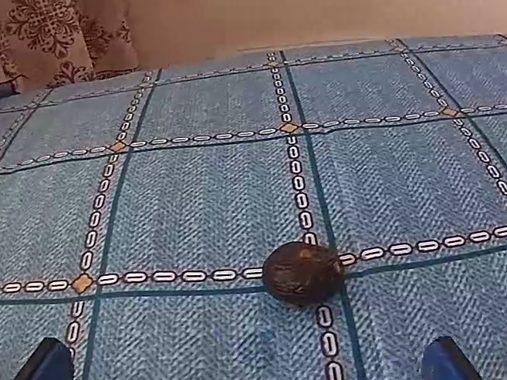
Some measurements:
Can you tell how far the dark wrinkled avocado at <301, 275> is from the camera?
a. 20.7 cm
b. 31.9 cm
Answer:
a
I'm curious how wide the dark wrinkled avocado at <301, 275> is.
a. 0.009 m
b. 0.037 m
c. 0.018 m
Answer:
b
